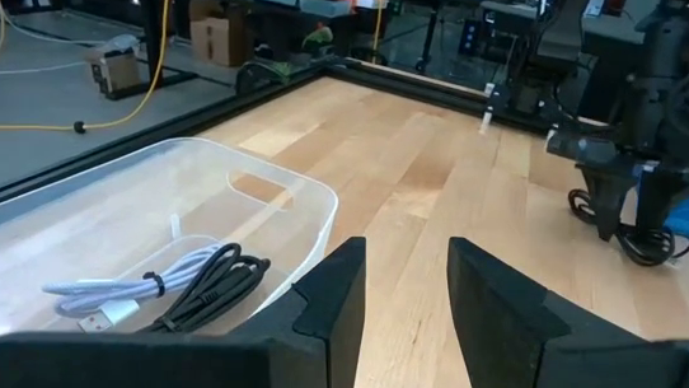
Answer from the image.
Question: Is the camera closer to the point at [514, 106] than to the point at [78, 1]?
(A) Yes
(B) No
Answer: (A) Yes

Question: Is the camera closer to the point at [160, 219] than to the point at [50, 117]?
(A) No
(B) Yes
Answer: (B) Yes

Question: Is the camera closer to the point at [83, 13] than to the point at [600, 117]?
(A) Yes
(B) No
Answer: (B) No

